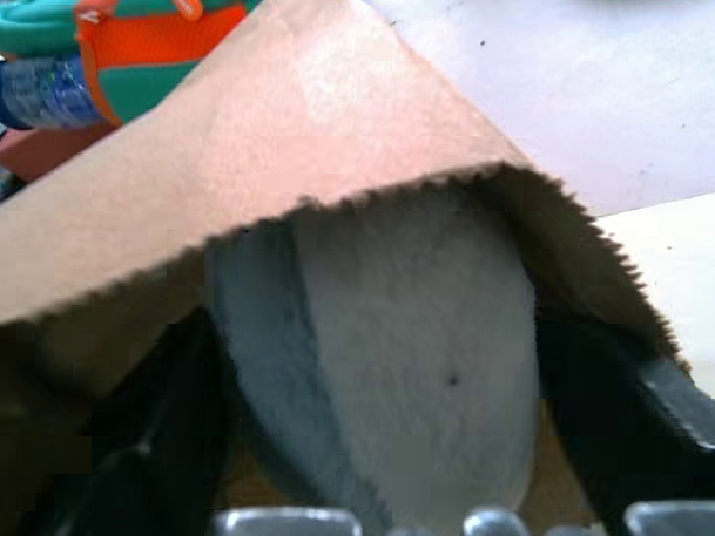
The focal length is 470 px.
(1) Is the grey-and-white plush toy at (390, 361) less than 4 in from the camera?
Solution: Yes.
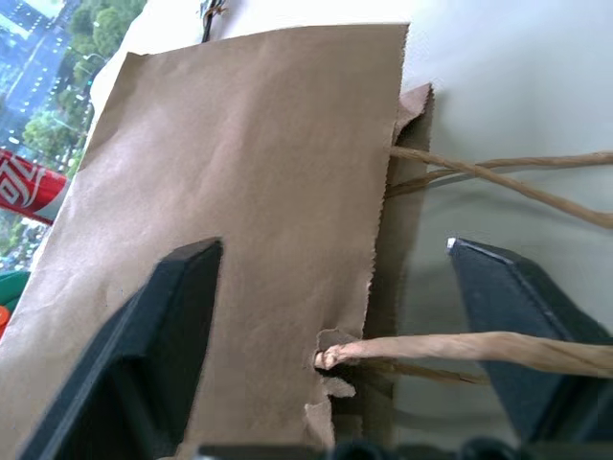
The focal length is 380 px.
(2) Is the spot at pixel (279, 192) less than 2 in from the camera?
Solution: No.
